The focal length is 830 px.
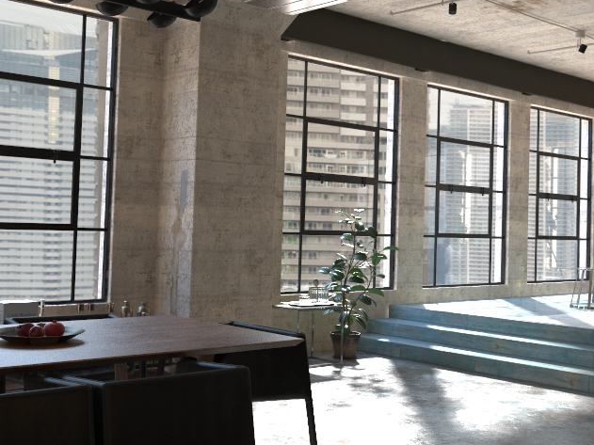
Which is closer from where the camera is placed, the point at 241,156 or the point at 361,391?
the point at 361,391

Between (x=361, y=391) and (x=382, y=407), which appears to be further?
(x=361, y=391)

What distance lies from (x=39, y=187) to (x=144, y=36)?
168cm

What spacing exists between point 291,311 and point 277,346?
449 cm

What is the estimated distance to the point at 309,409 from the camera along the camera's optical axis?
4.87 m

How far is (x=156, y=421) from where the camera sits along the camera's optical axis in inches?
131

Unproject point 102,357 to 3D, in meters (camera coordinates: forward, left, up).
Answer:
(3.68, 0.84, -0.58)

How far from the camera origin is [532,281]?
1180 cm

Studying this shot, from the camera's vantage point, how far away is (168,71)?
768 cm

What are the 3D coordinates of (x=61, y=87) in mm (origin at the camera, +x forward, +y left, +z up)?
(7159, 2002, 1156)

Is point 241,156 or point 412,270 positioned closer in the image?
point 241,156

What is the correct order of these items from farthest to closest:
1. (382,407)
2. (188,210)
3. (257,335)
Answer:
(188,210)
(382,407)
(257,335)

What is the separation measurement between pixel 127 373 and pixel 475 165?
685 cm

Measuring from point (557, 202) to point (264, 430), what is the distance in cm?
803

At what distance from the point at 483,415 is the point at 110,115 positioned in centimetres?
407

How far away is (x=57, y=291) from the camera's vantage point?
7.19 metres

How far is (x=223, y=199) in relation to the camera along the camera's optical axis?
24.6ft

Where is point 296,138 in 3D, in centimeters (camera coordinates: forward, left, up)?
(889, 1, 90)

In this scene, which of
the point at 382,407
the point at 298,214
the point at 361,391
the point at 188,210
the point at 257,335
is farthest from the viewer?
the point at 298,214

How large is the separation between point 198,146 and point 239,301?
4.80 ft

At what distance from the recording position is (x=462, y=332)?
28.0 feet

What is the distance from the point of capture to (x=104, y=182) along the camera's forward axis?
744 centimetres

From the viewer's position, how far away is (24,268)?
7.00 metres
